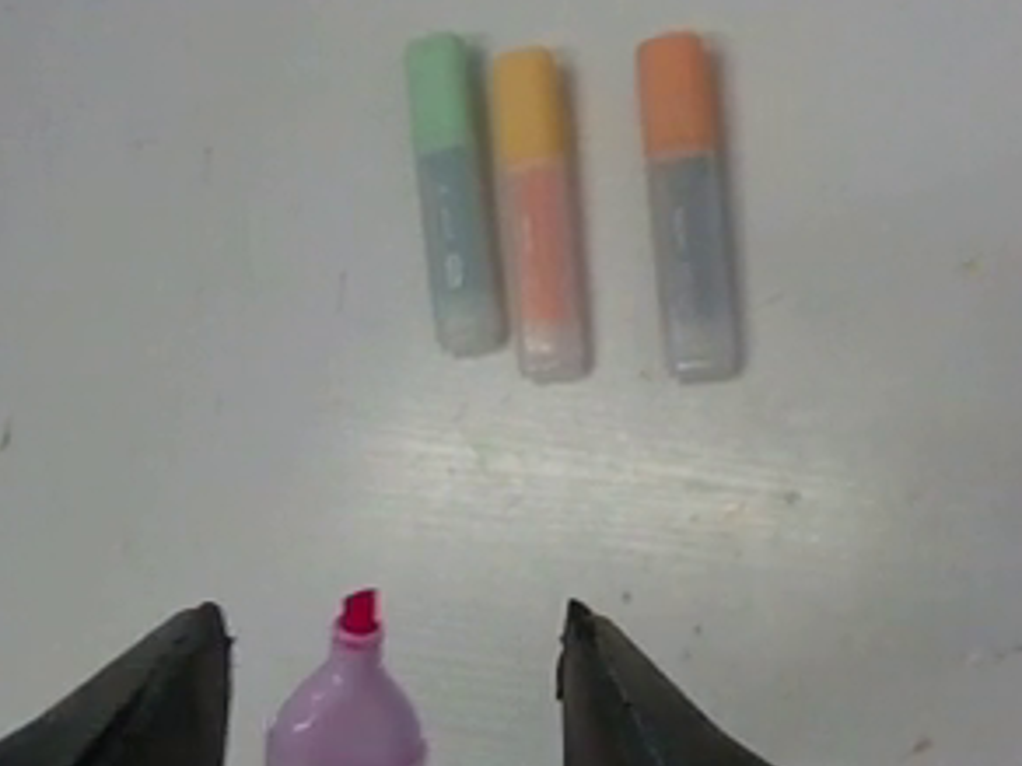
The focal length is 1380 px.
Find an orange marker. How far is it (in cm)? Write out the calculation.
Pixel: (530, 85)
Opposite edges: (522, 49), (558, 380)
Size in the image = √((558 - 522)² + (380 - 49)²) = 333 px
True size ≈ 11.8 cm
Distance = focal length × true size / size in the image = 1380 × 11.8 / 333 = 48.9 cm
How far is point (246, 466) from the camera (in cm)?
52.9
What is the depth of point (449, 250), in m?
0.490
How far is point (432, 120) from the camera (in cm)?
49.7
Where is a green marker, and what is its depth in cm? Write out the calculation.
Pixel: (446, 85)
Opposite edges: (436, 35), (473, 355)
Size in the image = √((473 - 436)² + (355 - 35)²) = 322 px
True size ≈ 11.8 cm
Distance = focal length × true size / size in the image = 1380 × 11.8 / 322 = 50.6 cm
